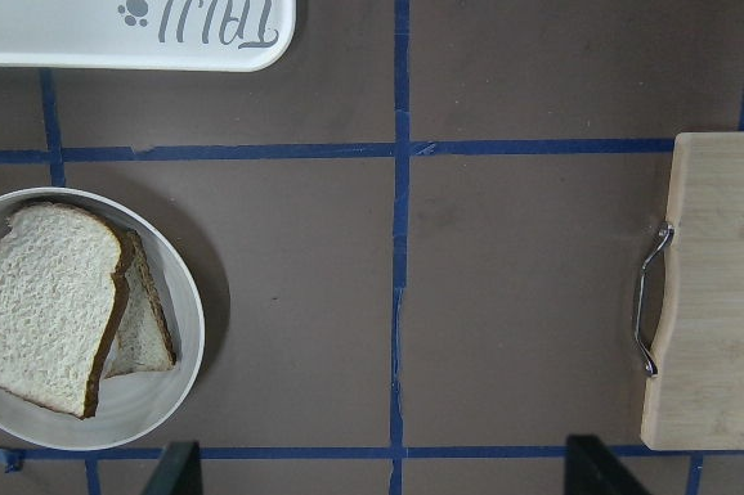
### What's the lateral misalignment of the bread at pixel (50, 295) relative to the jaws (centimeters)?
left 20.6 cm

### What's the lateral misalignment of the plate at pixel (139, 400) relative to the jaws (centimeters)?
left 16.1 cm

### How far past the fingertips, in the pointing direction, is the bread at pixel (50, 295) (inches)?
about 9.7 in

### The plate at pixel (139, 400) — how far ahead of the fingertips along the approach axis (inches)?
about 11.2 in

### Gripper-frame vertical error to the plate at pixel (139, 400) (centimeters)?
down 9.9 cm

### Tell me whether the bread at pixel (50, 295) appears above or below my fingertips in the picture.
above

